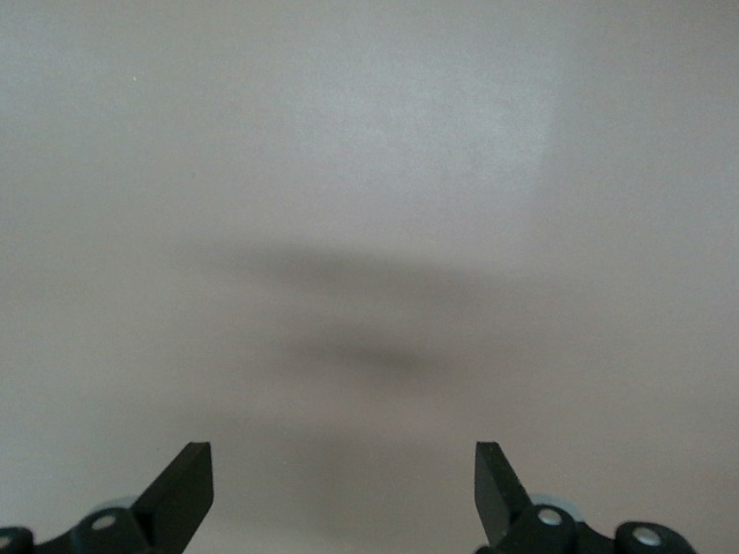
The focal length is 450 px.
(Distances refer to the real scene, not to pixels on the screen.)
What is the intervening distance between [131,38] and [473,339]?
0.422 m

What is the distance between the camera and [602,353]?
435mm

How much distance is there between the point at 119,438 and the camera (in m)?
0.486

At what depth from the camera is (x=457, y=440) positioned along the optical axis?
1.519ft

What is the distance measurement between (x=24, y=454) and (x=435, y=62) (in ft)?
1.957

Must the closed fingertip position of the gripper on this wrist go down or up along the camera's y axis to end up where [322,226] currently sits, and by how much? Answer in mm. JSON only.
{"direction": "up", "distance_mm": 115}

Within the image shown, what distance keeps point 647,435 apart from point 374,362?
28.6cm

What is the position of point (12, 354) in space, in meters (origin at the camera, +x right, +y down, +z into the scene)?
(-0.383, 0.077, 0.471)

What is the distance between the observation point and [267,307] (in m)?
0.446

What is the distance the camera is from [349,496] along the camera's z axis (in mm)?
485

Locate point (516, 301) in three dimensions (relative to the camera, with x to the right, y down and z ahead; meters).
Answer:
(0.138, 0.019, 0.429)

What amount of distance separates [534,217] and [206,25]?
341 millimetres

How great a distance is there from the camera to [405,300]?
17.17 inches

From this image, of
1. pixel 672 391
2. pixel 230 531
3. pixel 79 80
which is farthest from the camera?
pixel 230 531

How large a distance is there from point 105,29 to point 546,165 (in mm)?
414

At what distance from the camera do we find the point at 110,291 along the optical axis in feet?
1.478

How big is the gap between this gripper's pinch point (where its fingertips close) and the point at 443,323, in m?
0.286

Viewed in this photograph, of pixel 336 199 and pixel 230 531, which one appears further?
pixel 230 531

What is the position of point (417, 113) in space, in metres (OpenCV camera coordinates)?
(0.039, -0.150, 0.398)

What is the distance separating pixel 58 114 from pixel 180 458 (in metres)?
0.423

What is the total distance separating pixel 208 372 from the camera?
463 millimetres

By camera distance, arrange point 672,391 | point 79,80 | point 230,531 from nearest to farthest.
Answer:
point 79,80, point 672,391, point 230,531

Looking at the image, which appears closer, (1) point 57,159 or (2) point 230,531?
(1) point 57,159

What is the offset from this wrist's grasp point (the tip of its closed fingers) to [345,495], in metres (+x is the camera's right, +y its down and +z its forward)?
(-0.019, 0.171, 0.321)

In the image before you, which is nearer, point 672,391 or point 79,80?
point 79,80

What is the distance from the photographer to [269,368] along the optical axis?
1.506 feet

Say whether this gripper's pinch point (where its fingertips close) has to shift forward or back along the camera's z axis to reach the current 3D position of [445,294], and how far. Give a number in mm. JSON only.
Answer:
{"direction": "forward", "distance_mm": 268}
